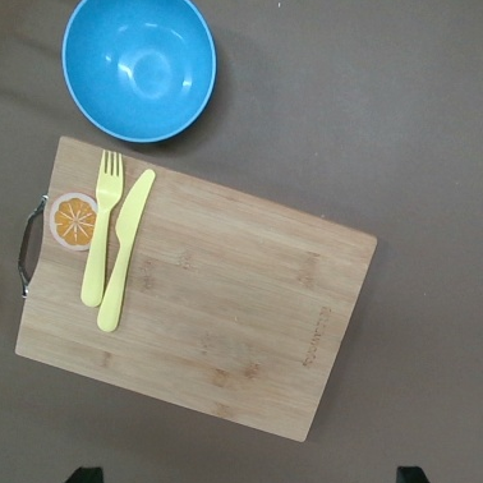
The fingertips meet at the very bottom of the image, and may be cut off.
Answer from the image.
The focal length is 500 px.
Operator: Homework: in the wrist camera image, how far above or below the gripper axis is the orange at x=72, y=208?
Robot: 11.4 centimetres up
Operator: From the wrist camera's point of view, how high or low is the cutting board at x=243, y=288 relative to the gripper's aim?
Robot: 3.4 centimetres up
Operator: Estimate the left/right move needed to align the gripper with the cutting board at x=243, y=288.
Robot: 3.1 centimetres left
Operator: How far ahead, along the approach direction, is the cutting board at x=243, y=288 from the gripper fingers?
Robot: About 35.0 centimetres
Operator: Is the orange at x=72, y=208 left or right of the gripper, and by how much?
Robot: 20.1 centimetres left
